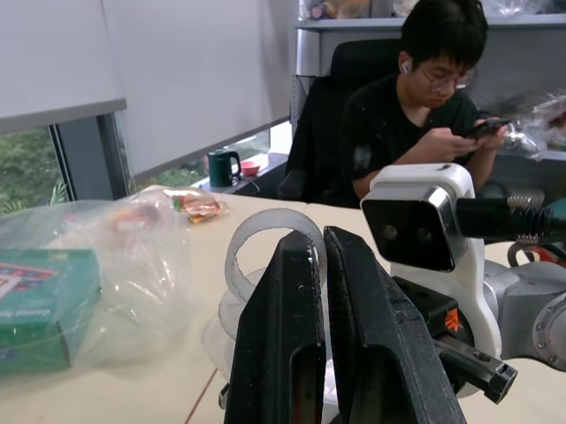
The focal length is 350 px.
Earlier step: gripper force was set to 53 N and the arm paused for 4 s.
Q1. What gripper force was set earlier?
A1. 53 N

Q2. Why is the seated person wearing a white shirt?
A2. The shirt is black, not white.

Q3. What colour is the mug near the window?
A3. The mug is dark green.

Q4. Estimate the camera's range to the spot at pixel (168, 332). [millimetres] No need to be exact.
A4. 383 millimeters

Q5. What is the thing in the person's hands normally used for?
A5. It is a phone, normally used for calls, messages and browsing.

